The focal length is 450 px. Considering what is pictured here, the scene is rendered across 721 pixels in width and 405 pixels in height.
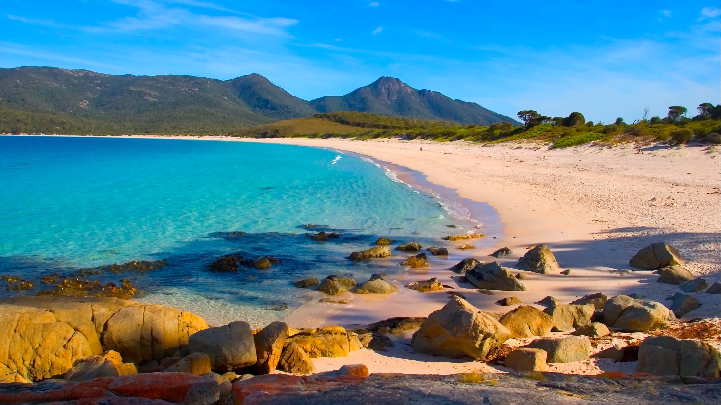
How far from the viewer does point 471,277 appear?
10070 mm

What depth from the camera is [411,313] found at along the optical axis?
859 centimetres

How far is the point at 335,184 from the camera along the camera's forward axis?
3002 centimetres

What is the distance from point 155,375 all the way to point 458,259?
9336 mm

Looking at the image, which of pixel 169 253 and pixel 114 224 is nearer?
pixel 169 253

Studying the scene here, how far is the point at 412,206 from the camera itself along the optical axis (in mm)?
20859

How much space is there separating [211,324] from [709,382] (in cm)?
733

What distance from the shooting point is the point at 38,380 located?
576cm

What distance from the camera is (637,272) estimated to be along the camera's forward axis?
388 inches

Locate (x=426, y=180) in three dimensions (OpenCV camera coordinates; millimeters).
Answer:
(4468, -1462, 30250)

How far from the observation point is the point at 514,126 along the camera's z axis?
59.0m

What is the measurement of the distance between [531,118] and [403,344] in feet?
189

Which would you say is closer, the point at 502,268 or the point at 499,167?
the point at 502,268

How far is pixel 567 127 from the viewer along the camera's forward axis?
48094mm

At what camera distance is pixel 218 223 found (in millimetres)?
17969

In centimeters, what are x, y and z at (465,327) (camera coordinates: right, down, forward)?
(145, 172, 618)

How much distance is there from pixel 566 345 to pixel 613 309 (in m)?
1.86

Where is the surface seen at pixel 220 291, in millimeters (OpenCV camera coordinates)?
(-3173, 2018, 10211)

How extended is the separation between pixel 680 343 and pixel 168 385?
5674mm

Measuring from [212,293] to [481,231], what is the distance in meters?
9.25

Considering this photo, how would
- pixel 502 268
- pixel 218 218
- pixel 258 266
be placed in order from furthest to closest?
1. pixel 218 218
2. pixel 258 266
3. pixel 502 268

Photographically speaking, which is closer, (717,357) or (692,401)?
(692,401)

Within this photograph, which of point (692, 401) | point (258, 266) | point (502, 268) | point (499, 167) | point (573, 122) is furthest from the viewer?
point (573, 122)
